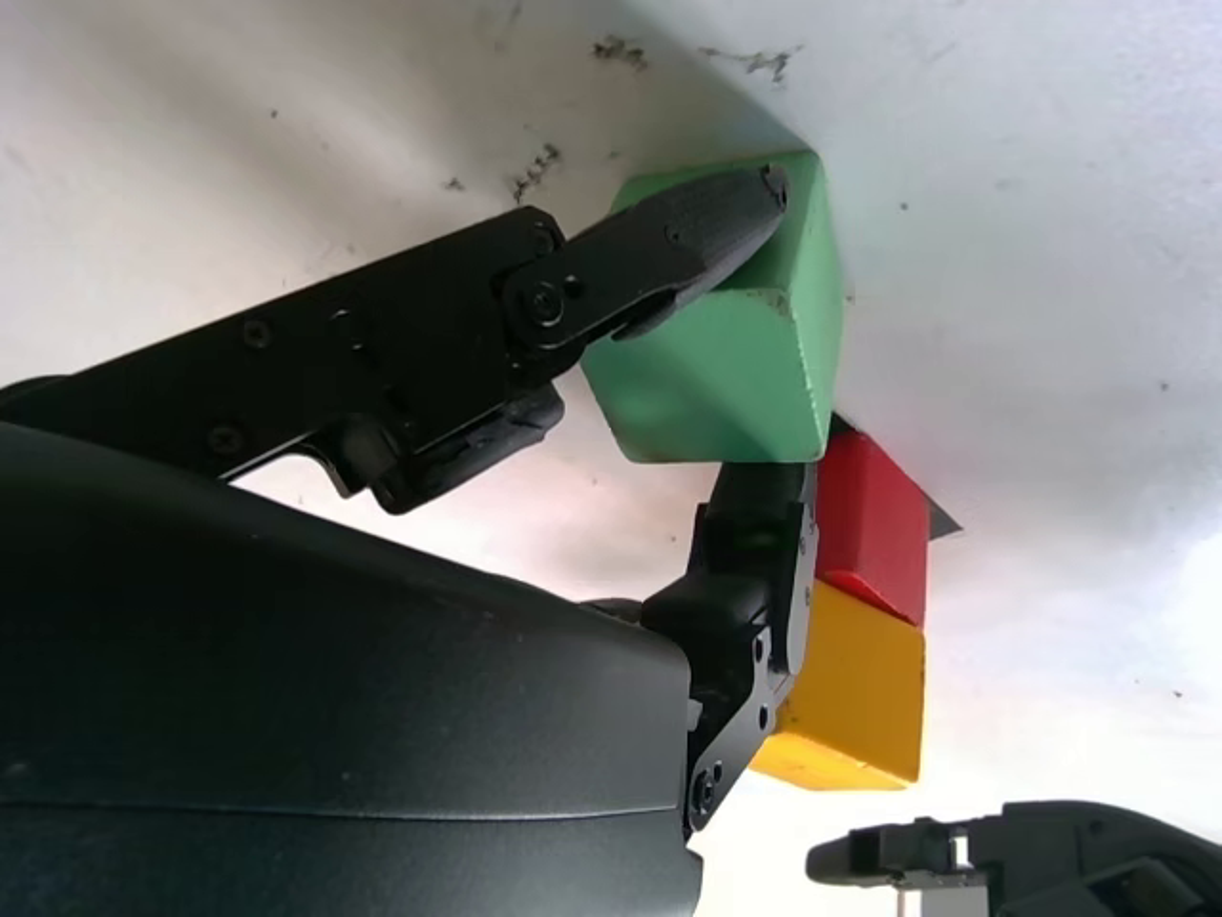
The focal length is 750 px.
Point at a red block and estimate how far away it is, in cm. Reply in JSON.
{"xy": [871, 511], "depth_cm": 22.2}
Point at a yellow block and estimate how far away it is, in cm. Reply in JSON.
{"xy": [850, 715], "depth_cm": 20.0}
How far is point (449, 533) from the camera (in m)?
0.376
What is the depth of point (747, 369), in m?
0.142
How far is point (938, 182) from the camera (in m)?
0.160
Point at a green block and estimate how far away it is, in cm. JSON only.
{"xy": [728, 383], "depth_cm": 14.5}
